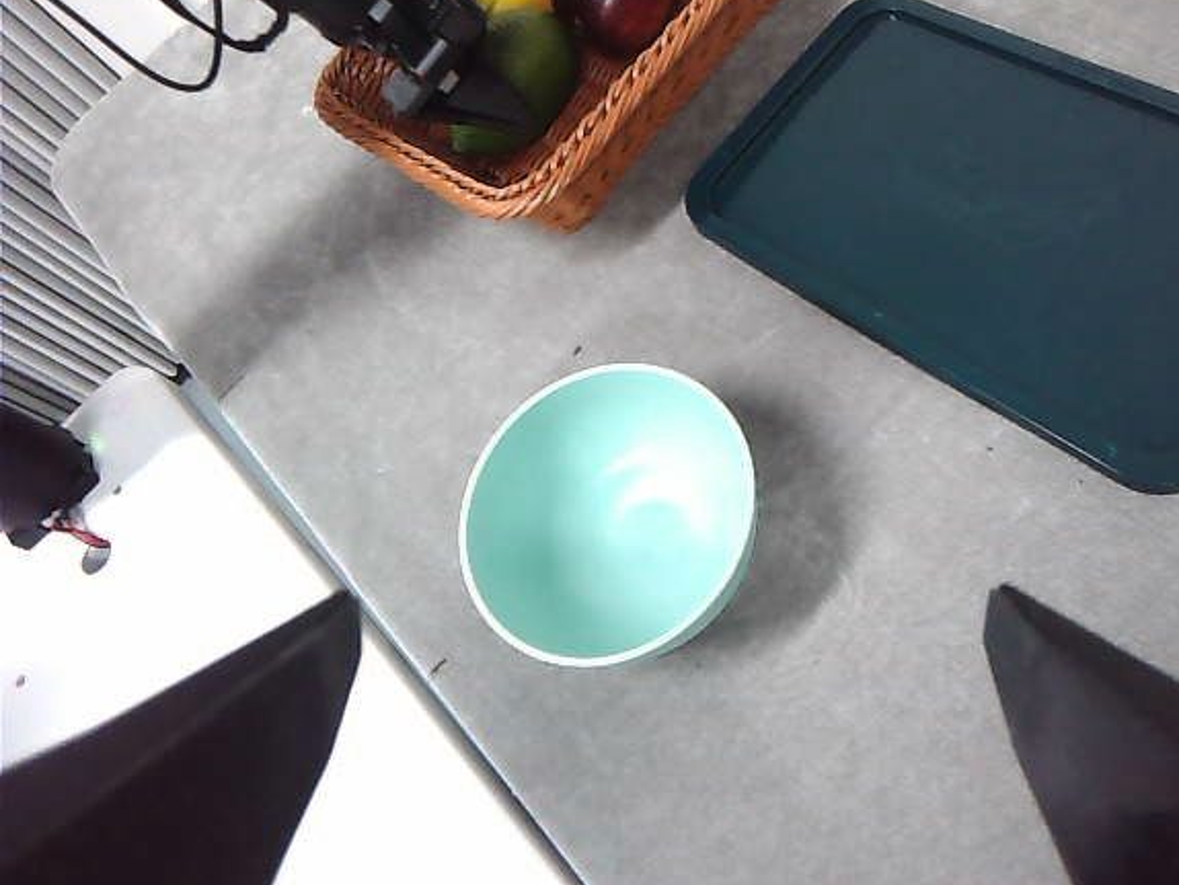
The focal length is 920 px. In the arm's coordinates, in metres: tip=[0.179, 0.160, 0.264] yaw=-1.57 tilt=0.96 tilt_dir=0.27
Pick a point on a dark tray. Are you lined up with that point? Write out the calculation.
Dark tray: pixel (1007, 214)
Spot straight below the gripper: (917, 823)
Gap right in the picture ≈ 0.070 m
Gap up in the picture ≈ 0.239 m
Picture right, in the arm's axes = (cos(yaw), sin(yaw)) = (cos(-1.57), sin(-1.57)) = (0.001, -1.000)
Picture up, in the arm's axes = (-sin(yaw), cos(yaw)) = (1.000, 0.001)
Move = gap right · picture right + gap up · picture up = 0.070 · (0.001, -1.000) + 0.239 · (1.000, 0.001) = (0.239, -0.070) m
New position = tip + move = (0.179, 0.160) + (0.239, -0.070) = (0.418, 0.090) m
Distance to move = √(0.239² + (-0.070)²) = 0.249 m
Lined up (within 0.02 m)? 0.249 ≥ 0.02, so no
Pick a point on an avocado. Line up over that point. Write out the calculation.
Avocado: pixel (530, 56)
Spot straight below the gripper: (917, 823)
Gap right in the picture ≈ -0.135 m
Gap up in the picture ≈ 0.344 m
Picture right, in the arm's axes = (cos(yaw), sin(yaw)) = (cos(-1.57), sin(-1.57)) = (0.001, -1.000)
Picture up, in the arm's axes = (-sin(yaw), cos(yaw)) = (1.000, 0.001)
Move = gap right · picture right + gap up · picture up = -0.135 · (0.001, -1.000) + 0.344 · (1.000, 0.001) = (0.344, 0.135) m
New position = tip + move = (0.179, 0.160) + (0.344, 0.135) = (0.523, 0.295) m
Distance to move = √(0.344² + 0.135²) = 0.370 m
Already lined up (within 0.02 m)? 0.370 ≥ 0.02, so no
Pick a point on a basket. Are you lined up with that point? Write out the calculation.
Basket: pixel (598, 161)
Spot straight below the gripper: (917, 823)
Gap right in the picture ≈ -0.107 m
Gap up in the picture ≈ 0.290 m
Picture right, in the arm's axes = (cos(yaw), sin(yaw)) = (cos(-1.57), sin(-1.57)) = (0.001, -1.000)
Picture up, in the arm's axes = (-sin(yaw), cos(yaw)) = (1.000, 0.001)
Move = gap right · picture right + gap up · picture up = -0.107 · (0.001, -1.000) + 0.290 · (1.000, 0.001) = (0.290, 0.107) m
New position = tip + move = (0.179, 0.160) + (0.290, 0.107) = (0.469, 0.267) m
Distance to move = √(0.290² + 0.107²) = 0.309 m
Lined up (within 0.02 m)? 0.309 ≥ 0.02, so no
